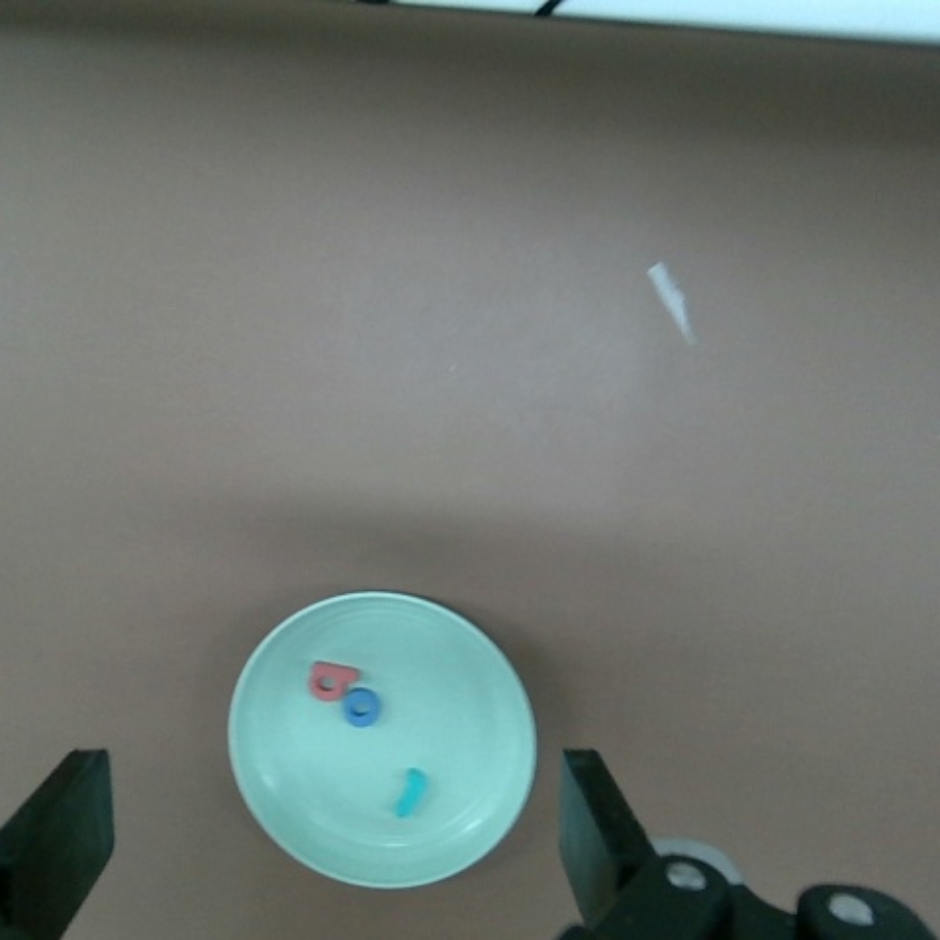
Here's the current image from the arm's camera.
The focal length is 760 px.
For the green plate @ (304, 782), what's the left/right correction for the gripper? Roughly is fine. Use a full sentence.
Measured left/right from the fingertips, the green plate @ (304, 782) sits 5 cm left.
tcp to the green plate @ (304, 782) along the approach axis, how far
Roughly is fine. Use a full sentence.
To be level with the green plate @ (304, 782), the gripper must still advance 34 cm.
